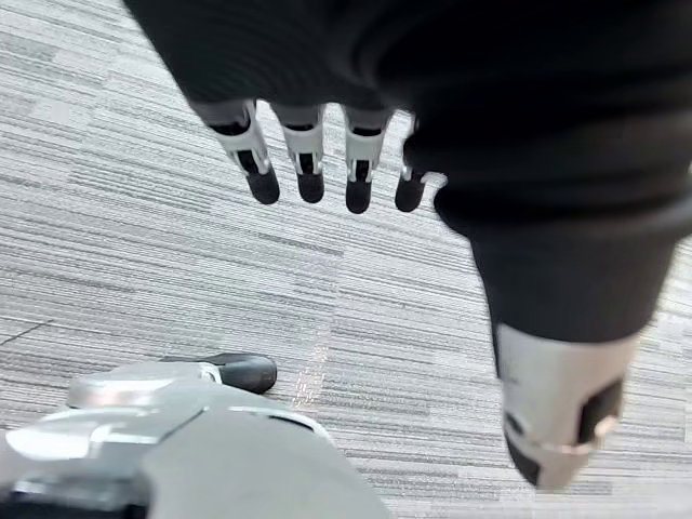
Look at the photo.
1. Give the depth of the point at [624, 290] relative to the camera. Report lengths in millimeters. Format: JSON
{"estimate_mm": 72}
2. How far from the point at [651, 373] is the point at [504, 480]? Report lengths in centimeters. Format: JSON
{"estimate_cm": 46.0}
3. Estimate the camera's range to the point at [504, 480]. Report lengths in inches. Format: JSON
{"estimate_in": 25.2}
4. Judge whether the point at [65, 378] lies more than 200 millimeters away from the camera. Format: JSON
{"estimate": true}
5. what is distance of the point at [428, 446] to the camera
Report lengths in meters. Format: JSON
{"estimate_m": 0.615}
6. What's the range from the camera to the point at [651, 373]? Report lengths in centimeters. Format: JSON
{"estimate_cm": 76.8}
